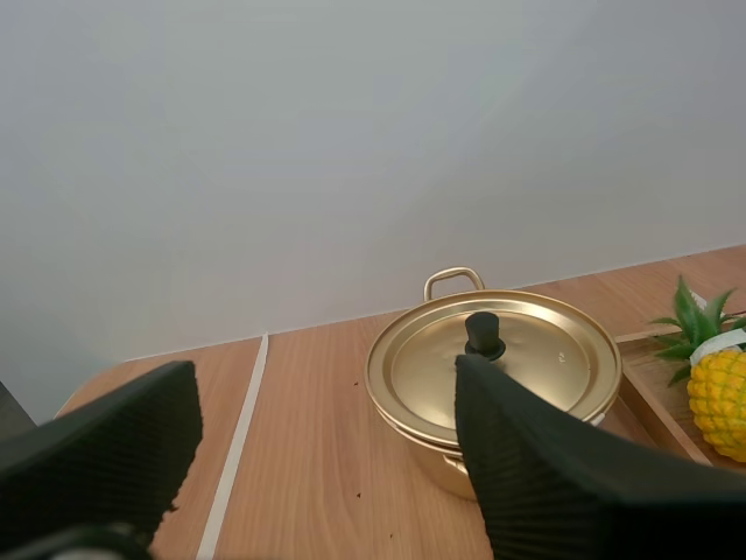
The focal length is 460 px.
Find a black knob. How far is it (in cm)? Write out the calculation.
Pixel: (480, 333)
Edge pixels: (467, 337), (499, 337)
Size in the image = 499 - 467 = 32 px
True size: about 2.1 cm
Depth = focal length * true size / size in the image = 460 * 2.1 / 32 = 30.2 cm
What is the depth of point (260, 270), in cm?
50.1
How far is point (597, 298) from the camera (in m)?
0.480
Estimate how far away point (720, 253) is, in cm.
51.0
